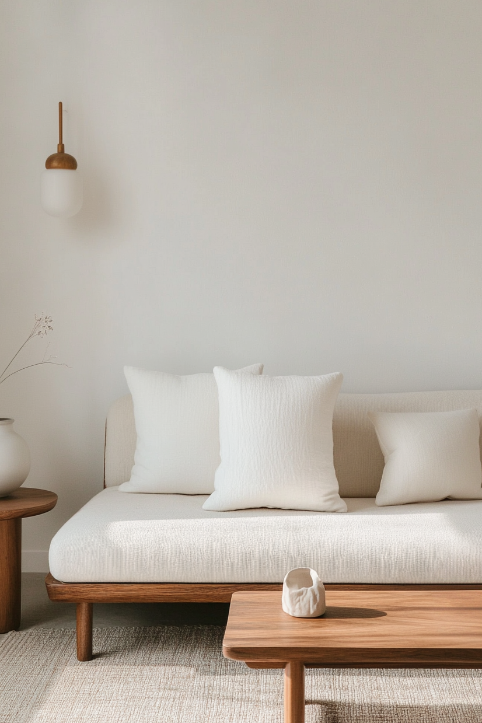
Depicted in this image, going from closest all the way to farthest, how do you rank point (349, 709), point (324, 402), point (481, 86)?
point (349, 709), point (324, 402), point (481, 86)

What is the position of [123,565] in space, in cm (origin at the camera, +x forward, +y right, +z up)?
(243, -39, -68)

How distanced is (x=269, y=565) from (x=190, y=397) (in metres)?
0.84

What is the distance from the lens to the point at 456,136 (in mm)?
3380

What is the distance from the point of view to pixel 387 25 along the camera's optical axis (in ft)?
11.0

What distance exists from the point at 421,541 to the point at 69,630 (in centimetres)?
138

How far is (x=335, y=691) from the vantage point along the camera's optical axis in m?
2.29

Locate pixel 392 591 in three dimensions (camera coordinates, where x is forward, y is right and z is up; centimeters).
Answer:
(205, 43, -65)

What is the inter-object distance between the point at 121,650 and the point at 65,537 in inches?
19.0

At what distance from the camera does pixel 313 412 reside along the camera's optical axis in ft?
9.09

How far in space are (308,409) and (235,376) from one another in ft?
1.04

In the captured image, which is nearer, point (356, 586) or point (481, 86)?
point (356, 586)

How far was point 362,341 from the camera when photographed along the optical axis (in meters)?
3.45

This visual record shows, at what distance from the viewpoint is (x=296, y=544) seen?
2.42 meters

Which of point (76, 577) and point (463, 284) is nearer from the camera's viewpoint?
point (76, 577)

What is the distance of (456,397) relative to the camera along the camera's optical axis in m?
3.19

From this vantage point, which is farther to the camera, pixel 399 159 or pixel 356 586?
pixel 399 159

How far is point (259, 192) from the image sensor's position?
3421mm

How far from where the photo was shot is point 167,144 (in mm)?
3425

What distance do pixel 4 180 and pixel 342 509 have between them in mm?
2209

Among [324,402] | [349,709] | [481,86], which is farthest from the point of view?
[481,86]

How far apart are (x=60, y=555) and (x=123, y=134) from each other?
1998 mm

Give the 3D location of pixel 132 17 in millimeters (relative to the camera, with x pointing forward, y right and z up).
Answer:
(3384, -509, 1617)
